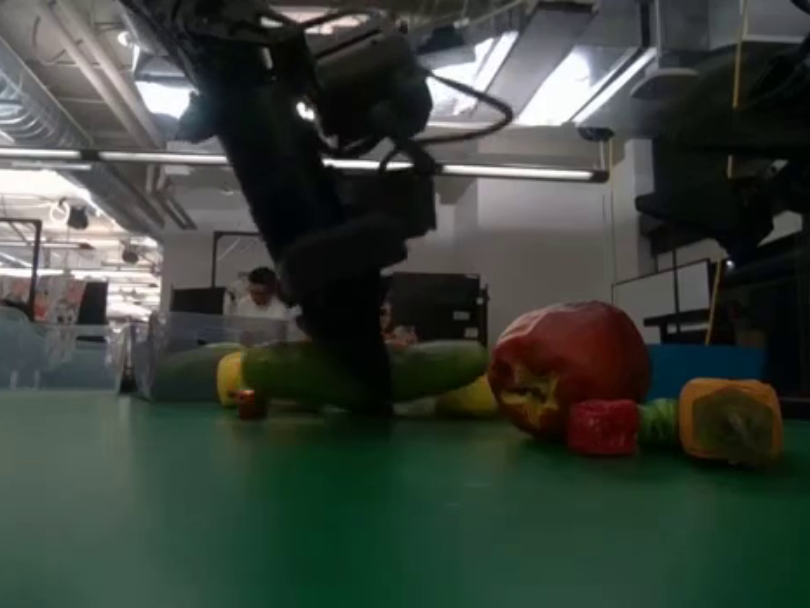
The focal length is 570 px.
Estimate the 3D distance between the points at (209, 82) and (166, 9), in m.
0.048
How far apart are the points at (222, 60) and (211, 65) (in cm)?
0.7
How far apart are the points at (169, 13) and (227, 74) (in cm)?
4.8
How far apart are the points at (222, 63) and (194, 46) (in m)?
0.019
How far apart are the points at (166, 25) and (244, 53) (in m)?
0.050
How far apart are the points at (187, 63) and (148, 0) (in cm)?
4.1
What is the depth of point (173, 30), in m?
0.346
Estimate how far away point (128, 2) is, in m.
0.389
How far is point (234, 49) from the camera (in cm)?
34.8
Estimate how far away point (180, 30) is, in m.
0.345
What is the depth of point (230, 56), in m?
0.348
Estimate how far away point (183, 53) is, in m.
0.360
